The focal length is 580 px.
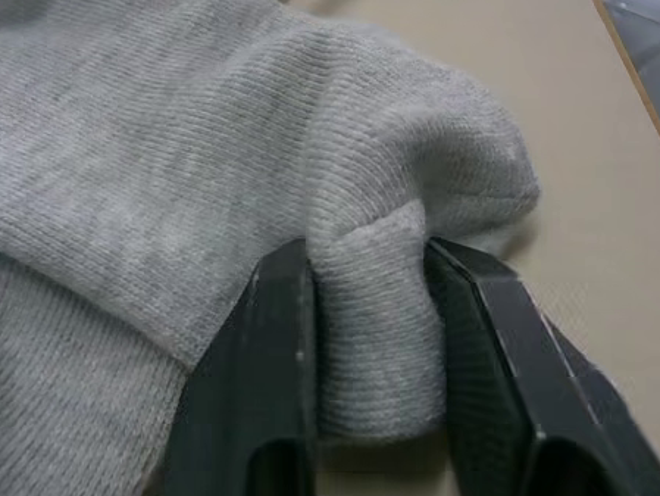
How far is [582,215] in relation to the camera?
10.9 cm

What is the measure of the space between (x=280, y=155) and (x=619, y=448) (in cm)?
6.3

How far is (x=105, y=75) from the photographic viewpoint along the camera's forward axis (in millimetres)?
106

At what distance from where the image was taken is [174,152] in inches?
3.86

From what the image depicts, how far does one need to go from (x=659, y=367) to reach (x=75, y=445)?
9.0 cm

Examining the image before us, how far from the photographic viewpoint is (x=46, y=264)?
0.085 metres

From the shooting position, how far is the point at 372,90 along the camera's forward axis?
9.2cm

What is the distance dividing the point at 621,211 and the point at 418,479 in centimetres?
6.2

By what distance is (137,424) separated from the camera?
3.22 inches

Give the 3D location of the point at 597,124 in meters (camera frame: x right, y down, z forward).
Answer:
(0.054, -0.025, 0.119)

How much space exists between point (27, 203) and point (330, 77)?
0.052m

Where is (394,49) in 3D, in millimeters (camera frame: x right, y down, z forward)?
(11, -36, 102)

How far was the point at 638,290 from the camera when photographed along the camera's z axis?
102 mm

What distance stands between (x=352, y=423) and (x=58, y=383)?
43 mm

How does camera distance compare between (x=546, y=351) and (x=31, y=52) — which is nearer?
(x=546, y=351)

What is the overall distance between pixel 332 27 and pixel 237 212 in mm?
38

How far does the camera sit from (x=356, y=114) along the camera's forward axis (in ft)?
0.291

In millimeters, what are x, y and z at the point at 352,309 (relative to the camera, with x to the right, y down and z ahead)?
(3, 8, 77)

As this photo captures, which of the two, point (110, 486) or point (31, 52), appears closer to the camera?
point (110, 486)

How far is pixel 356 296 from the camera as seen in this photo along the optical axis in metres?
0.077
